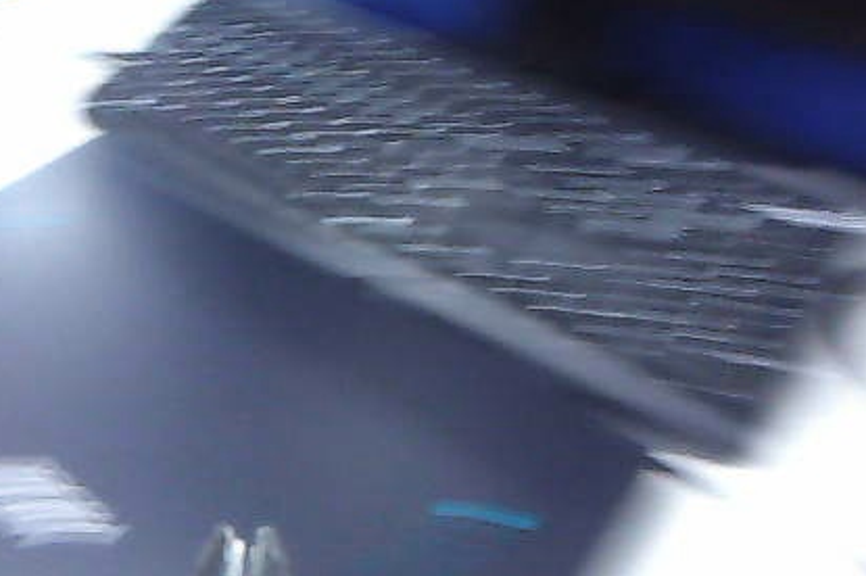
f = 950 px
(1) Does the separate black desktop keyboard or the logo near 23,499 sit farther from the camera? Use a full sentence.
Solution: In terms of distance to the camera, between the separate black desktop keyboard and the logo near 23,499 the larger belongs to the separate black desktop keyboard.
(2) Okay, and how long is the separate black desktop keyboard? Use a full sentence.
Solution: Measured along its longest side, the separate black desktop keyboard is about 39.4 cm.
